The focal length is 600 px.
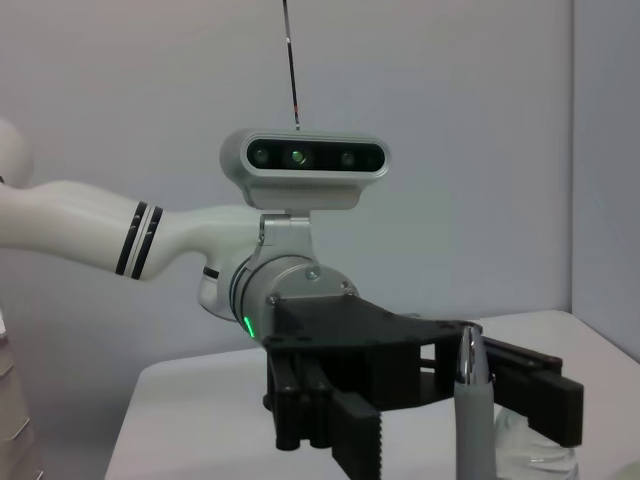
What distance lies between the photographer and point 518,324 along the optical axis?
2.750 ft

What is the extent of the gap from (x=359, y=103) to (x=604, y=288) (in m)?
0.39

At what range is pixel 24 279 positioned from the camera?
0.76 m

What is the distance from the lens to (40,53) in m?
0.70

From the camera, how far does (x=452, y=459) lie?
576 mm

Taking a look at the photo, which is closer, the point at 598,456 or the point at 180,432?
the point at 598,456

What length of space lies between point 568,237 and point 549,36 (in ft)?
0.89

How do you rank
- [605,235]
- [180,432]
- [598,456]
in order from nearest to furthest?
[598,456], [180,432], [605,235]

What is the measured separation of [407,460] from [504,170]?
0.42 m

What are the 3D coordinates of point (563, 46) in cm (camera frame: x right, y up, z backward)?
(30.0, 24.8, -77.6)

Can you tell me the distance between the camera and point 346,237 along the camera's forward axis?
2.690 ft

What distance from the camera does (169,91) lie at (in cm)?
73.6

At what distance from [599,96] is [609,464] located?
42.2 centimetres

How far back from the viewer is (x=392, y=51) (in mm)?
757

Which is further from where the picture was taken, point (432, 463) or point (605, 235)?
point (605, 235)

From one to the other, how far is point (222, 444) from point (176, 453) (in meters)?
0.05

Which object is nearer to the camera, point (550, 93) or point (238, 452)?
point (238, 452)

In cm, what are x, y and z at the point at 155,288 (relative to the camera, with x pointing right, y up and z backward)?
(-22.5, -6.2, -79.7)

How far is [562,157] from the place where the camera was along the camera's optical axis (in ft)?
2.68

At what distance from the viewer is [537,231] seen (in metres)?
0.84

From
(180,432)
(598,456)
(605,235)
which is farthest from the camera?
(605,235)

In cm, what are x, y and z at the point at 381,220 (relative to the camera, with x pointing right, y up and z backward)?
(7.4, 2.9, -81.9)

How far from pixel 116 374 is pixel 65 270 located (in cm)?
15.9
